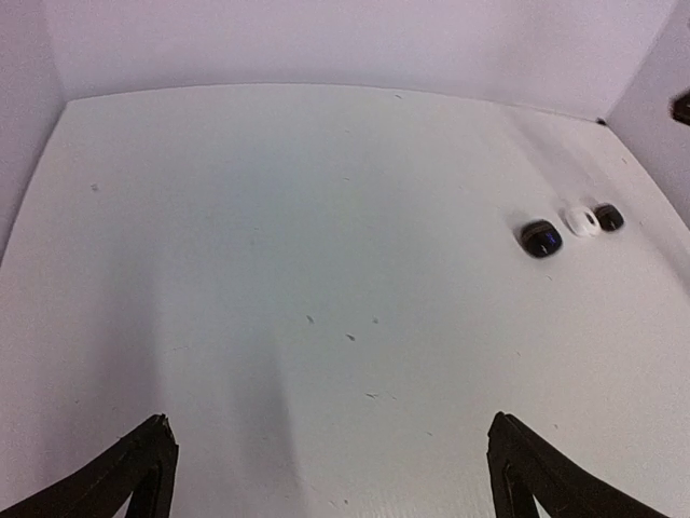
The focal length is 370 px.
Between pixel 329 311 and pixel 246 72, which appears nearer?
pixel 329 311

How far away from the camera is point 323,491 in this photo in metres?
0.206

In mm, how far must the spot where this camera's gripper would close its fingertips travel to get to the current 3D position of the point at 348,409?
162

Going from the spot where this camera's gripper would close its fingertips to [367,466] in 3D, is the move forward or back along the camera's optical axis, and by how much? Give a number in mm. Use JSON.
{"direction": "forward", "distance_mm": 128}

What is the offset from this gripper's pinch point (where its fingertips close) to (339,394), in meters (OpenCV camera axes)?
(0.003, 0.048, 0.156)

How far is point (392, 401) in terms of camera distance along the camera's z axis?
25.2 centimetres

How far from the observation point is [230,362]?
0.248m

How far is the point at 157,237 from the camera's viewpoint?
0.299 meters

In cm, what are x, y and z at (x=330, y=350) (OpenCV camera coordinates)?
(-0.3, 7.3, 26.9)

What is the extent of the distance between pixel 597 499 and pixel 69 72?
62.5 cm

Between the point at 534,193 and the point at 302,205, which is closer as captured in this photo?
the point at 302,205

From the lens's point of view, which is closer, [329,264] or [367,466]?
[367,466]

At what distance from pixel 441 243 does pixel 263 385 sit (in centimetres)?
21.6

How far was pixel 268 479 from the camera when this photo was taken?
20.5cm

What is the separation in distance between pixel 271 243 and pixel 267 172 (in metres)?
0.092

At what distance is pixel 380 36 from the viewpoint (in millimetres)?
470

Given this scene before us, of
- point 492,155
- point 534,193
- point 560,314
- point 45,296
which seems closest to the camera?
point 45,296

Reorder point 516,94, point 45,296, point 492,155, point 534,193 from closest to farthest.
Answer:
point 45,296 < point 534,193 < point 492,155 < point 516,94

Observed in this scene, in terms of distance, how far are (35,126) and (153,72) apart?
19.8cm

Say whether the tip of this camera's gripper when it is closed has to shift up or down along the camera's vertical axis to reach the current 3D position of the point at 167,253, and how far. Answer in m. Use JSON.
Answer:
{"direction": "up", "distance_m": 0.052}

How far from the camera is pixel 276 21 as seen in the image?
0.423m

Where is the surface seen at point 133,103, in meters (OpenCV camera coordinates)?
(-0.267, -0.198, 0.409)

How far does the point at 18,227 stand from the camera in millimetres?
271

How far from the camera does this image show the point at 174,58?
42.9cm

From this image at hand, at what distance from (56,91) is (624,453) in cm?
74.8

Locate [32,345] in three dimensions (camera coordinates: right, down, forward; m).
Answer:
(-0.239, 0.074, 0.216)

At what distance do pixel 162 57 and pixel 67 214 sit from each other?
0.266 metres
